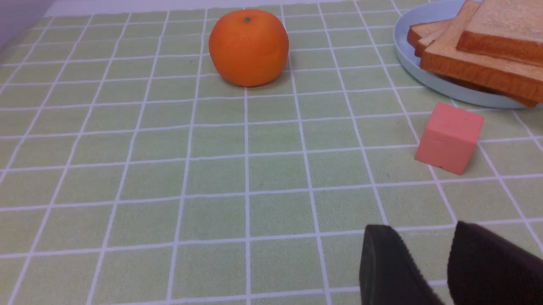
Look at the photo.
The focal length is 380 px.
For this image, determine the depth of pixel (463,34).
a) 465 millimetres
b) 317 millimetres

b

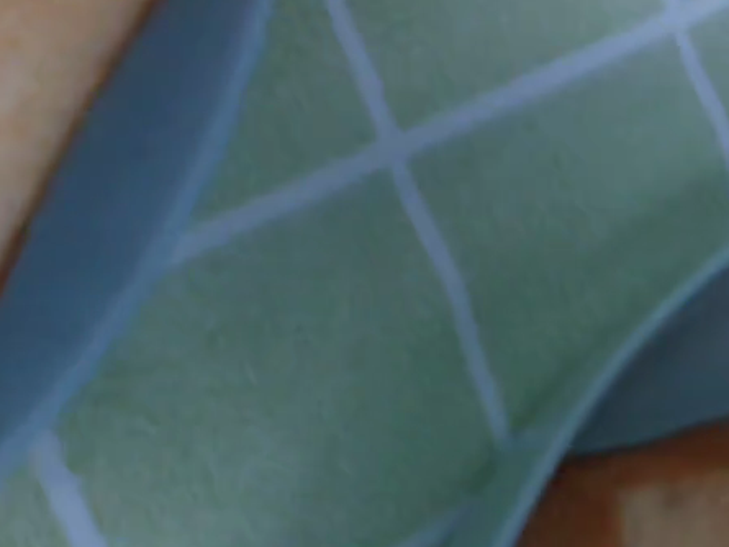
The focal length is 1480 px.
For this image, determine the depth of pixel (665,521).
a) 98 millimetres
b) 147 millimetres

b

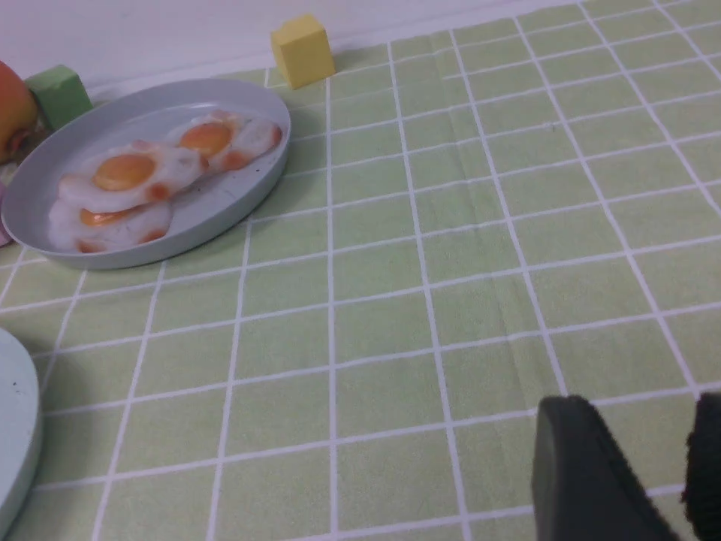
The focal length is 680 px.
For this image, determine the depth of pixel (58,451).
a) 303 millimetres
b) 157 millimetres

a

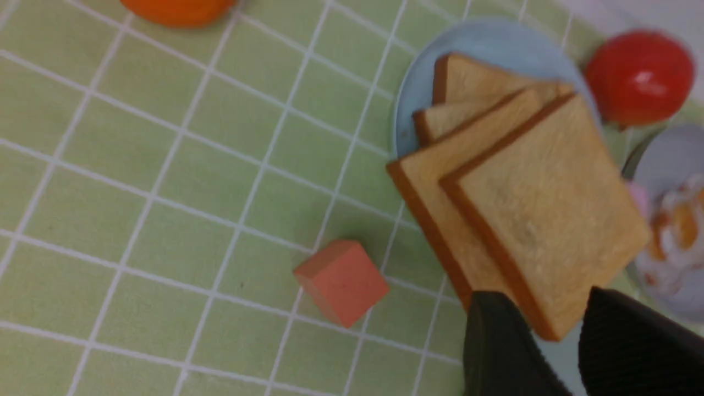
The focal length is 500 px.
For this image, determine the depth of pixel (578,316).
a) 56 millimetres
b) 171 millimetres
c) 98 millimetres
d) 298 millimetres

d

